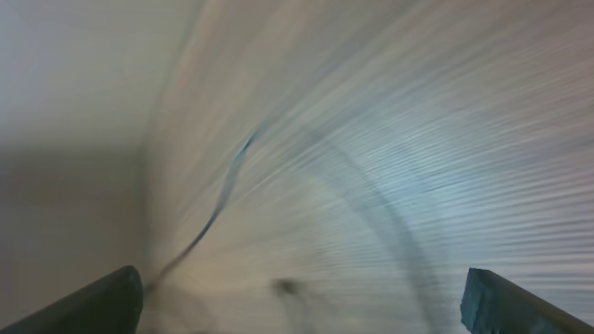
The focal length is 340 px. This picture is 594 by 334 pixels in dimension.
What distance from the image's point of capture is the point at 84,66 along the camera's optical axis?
56.9cm

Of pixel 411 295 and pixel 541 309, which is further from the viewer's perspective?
pixel 411 295

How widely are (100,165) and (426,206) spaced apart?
2.945 ft

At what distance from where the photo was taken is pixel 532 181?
0.14 m

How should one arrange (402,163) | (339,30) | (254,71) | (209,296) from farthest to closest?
(209,296), (254,71), (339,30), (402,163)

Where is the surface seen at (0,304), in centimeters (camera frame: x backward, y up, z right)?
(-71.1, -27.8, -60.0)

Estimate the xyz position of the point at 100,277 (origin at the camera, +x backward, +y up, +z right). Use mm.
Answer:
(-809, -259, -458)

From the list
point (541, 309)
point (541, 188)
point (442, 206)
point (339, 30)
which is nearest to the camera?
point (541, 309)

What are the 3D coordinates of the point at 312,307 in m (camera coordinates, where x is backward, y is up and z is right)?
(-0.278, -0.114, 0.013)

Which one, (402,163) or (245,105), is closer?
(402,163)

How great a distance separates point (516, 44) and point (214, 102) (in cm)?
37.3

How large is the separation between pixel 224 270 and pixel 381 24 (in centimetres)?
35.3

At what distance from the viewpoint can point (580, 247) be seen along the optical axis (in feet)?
0.42

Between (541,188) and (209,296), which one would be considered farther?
(209,296)

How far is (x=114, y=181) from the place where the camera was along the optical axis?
88.3 cm

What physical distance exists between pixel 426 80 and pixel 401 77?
1.8 cm

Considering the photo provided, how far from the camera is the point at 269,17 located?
326 millimetres

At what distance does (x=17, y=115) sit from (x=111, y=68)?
24.4cm

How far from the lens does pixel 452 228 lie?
0.564 feet

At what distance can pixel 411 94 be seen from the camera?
0.19 m

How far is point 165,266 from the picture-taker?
732mm

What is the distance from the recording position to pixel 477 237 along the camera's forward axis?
0.528ft

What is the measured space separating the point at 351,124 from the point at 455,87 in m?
0.08
